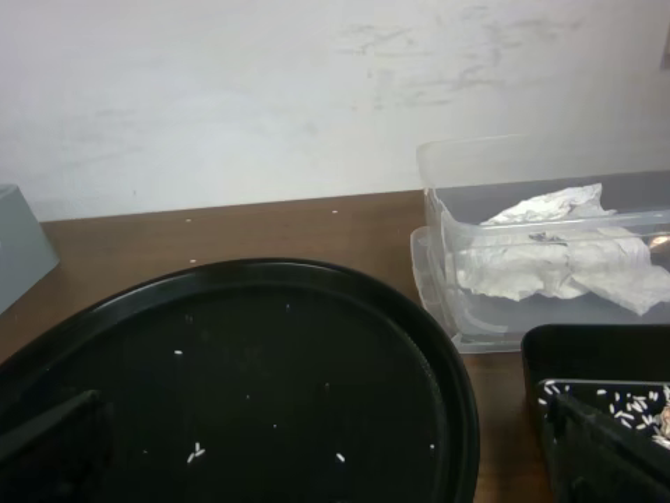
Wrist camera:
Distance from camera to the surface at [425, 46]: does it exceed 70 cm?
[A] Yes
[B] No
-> [B]
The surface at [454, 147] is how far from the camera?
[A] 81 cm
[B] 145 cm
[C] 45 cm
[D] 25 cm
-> [C]
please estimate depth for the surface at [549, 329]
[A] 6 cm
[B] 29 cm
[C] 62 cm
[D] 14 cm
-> [B]
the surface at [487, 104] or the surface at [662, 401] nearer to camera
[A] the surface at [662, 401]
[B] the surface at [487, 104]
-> [A]
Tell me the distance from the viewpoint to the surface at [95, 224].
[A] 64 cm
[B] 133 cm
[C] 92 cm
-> [A]
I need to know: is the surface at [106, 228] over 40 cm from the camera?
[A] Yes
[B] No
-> [A]
